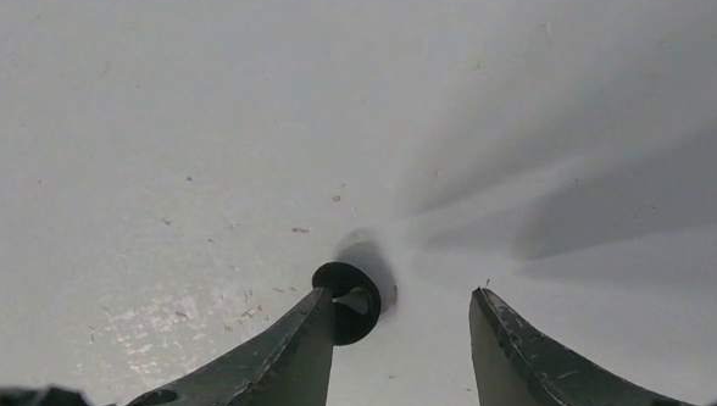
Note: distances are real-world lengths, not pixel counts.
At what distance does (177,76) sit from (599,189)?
13.3 centimetres

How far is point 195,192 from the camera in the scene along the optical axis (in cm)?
18.3

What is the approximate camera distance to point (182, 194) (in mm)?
185

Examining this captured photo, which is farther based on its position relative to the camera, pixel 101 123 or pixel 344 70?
pixel 101 123

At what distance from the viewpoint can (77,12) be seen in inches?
7.10

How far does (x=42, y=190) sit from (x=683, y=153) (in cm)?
21.6

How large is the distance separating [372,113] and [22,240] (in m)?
0.153

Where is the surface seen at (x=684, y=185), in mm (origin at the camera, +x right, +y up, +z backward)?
(87, 5, -133)

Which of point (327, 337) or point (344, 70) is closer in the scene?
point (327, 337)

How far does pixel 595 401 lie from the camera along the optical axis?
0.066m

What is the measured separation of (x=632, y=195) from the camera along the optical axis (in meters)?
0.138

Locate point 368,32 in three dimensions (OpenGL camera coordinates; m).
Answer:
(0.003, 0.048, -0.151)

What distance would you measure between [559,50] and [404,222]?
0.065m

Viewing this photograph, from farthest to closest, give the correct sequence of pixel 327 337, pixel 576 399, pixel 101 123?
pixel 101 123 → pixel 327 337 → pixel 576 399

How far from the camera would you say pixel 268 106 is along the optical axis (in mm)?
166

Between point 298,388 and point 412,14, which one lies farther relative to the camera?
point 412,14

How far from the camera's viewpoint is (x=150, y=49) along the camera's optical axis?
0.175 metres

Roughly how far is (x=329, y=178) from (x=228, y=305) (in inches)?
2.50

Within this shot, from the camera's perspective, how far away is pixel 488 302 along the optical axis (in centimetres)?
12.2

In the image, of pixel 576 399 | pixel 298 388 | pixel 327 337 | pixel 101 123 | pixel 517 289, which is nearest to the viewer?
pixel 576 399

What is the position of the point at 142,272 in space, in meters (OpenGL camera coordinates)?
(-0.080, -0.026, -0.200)

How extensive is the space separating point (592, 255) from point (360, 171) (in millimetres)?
73

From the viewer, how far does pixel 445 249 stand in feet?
0.522
